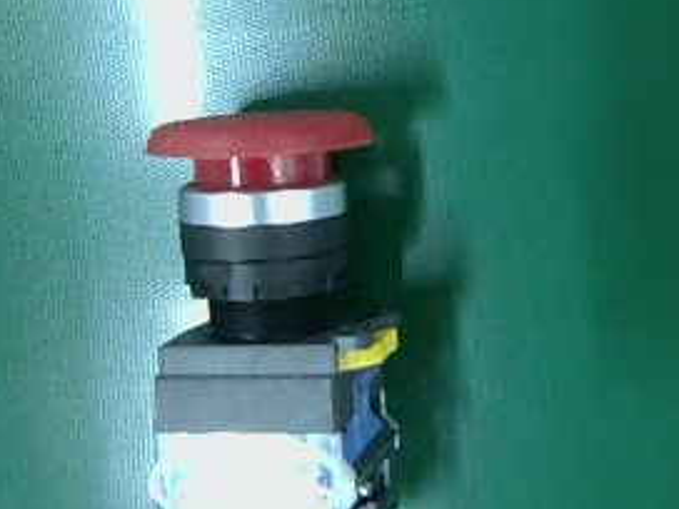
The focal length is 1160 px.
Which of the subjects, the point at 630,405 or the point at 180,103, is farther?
the point at 180,103

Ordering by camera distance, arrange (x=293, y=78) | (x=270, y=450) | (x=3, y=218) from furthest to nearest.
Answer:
1. (x=3, y=218)
2. (x=293, y=78)
3. (x=270, y=450)

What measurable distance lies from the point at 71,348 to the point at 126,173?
3.7cm

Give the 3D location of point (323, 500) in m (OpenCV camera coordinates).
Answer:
(-0.002, 0.041, 0.201)

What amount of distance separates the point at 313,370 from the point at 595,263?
0.056 m

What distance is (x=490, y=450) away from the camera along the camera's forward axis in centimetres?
22.0

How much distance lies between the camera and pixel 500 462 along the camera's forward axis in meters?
0.219

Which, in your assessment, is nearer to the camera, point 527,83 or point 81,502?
point 527,83

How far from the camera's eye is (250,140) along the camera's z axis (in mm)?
205

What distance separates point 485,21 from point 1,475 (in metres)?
0.134

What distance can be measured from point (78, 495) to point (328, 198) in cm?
8.4

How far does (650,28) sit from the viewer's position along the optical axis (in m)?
0.204

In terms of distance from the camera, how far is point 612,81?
0.682 feet

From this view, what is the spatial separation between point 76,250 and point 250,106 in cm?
4.7

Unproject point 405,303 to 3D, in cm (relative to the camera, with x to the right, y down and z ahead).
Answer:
(1.3, 0.9, 22.4)

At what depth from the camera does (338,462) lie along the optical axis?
200mm

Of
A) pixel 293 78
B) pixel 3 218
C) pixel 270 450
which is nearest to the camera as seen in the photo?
pixel 270 450

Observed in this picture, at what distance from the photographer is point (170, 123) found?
21.8 cm

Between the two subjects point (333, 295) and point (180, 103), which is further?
point (180, 103)

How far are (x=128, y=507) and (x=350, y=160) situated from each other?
0.082 metres

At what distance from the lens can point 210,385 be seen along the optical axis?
0.204m

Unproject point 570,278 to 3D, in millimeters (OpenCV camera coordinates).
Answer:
(43, 5, 213)

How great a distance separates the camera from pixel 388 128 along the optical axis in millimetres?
222
